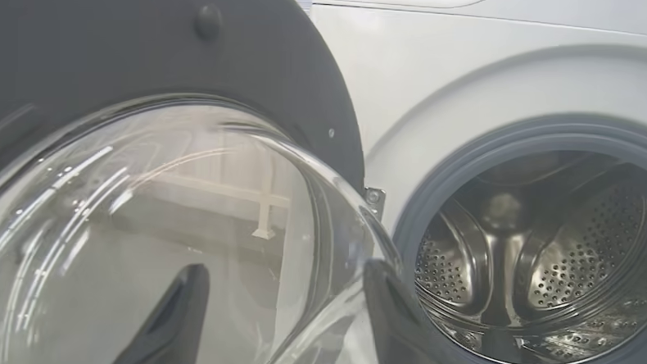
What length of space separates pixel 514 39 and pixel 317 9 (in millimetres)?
181

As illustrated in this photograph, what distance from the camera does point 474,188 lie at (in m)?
0.43

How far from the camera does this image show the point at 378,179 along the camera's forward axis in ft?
1.40

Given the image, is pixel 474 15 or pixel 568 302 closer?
pixel 474 15

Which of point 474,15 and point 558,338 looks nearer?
point 474,15

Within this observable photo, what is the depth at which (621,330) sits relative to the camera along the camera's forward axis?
423mm

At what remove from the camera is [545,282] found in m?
0.45

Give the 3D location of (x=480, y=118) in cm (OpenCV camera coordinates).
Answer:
(14.5, -5.8, 39.1)

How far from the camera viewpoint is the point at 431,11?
38.0cm

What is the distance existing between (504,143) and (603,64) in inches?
3.88

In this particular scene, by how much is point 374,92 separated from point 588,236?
0.26 m

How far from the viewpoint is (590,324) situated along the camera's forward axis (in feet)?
1.44

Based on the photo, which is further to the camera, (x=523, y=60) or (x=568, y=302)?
(x=568, y=302)

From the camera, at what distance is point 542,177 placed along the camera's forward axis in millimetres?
414

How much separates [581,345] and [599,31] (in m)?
0.32

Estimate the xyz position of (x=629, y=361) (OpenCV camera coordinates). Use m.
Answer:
(0.309, 0.182, 0.417)

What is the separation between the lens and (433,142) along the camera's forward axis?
405mm
